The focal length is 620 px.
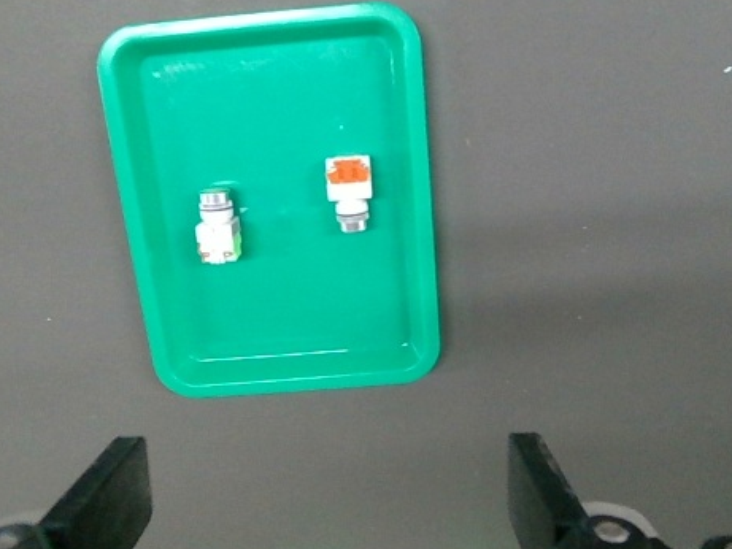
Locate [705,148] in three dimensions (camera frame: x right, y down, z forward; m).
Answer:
(0.298, -0.111, 0.529)

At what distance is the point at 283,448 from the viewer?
629 mm

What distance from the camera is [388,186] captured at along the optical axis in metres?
0.543

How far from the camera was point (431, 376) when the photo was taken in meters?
0.602

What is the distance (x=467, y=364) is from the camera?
0.597 metres

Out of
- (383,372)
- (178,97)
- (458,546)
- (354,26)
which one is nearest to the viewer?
(354,26)

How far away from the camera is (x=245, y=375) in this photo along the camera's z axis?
584 millimetres

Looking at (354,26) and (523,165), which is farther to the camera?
(523,165)

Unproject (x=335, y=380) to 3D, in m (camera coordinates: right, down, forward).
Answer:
(-0.028, 0.097, 0.578)

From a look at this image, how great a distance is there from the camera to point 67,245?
0.567 m

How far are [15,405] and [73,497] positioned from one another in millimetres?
582

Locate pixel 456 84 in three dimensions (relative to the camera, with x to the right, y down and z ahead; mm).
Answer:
(77, -162, 516)

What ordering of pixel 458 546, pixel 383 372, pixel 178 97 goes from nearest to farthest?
pixel 178 97 < pixel 383 372 < pixel 458 546

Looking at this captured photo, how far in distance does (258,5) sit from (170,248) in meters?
0.228

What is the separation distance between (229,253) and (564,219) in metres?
0.299

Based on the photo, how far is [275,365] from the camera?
589mm

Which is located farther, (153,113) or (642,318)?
(642,318)

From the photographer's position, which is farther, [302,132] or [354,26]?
[302,132]

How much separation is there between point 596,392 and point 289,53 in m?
0.429

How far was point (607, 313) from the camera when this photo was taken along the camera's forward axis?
1.898ft

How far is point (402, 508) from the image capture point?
2.131 ft

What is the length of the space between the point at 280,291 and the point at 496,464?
281 millimetres

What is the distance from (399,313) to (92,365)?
0.995 feet
